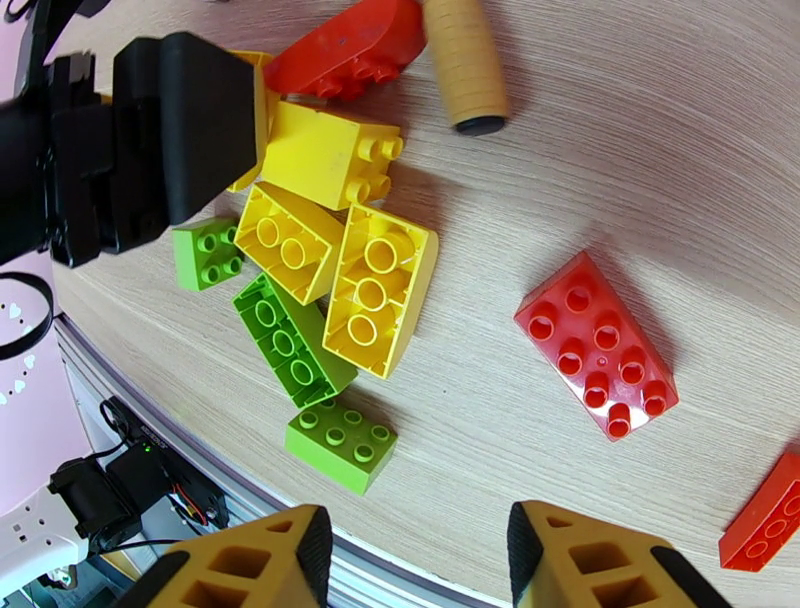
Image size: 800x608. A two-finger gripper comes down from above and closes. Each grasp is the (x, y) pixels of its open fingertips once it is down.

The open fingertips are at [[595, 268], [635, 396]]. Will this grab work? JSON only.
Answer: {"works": false, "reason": "too_narrow"}

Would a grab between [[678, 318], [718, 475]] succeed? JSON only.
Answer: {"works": false, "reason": "slips"}

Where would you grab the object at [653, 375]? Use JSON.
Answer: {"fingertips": [[546, 381], [659, 303]]}

